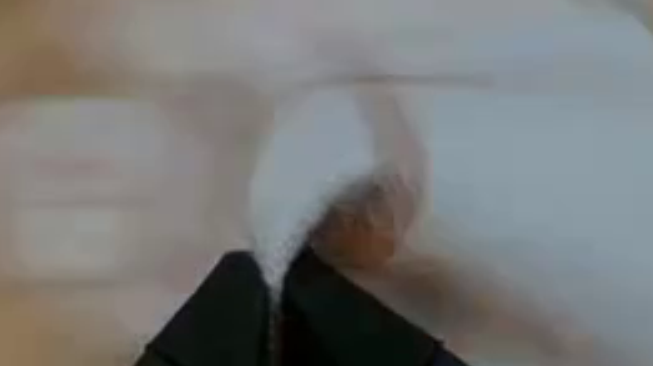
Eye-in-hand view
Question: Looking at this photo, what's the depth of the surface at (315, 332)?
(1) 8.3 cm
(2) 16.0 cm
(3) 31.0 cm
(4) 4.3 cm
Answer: 1

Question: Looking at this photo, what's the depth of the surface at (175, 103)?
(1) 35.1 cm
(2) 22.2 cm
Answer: 1

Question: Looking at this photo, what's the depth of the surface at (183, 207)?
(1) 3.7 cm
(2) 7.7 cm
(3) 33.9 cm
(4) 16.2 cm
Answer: 3

